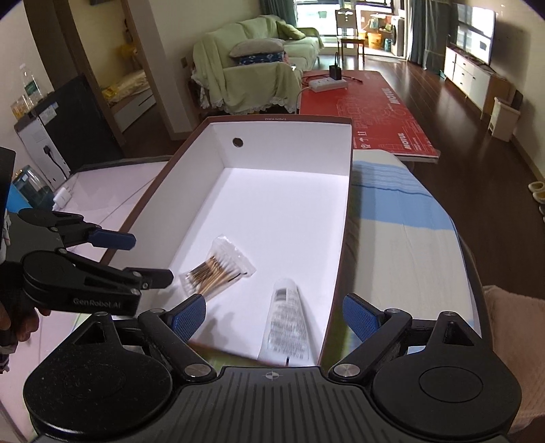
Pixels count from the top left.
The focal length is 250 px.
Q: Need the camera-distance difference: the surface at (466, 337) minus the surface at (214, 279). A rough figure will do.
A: Approx. -26 centimeters.
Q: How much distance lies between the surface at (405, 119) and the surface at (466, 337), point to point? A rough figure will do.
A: Approx. 84 centimeters.
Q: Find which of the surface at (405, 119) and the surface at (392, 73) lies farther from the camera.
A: The surface at (392, 73).
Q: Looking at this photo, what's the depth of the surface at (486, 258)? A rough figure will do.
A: Approx. 101 centimeters.
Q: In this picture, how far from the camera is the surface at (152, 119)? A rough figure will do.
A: Approx. 266 centimeters.
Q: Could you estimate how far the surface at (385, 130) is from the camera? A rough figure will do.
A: Approx. 66 centimeters.
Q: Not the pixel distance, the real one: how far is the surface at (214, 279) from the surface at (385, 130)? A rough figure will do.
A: Approx. 65 centimeters.
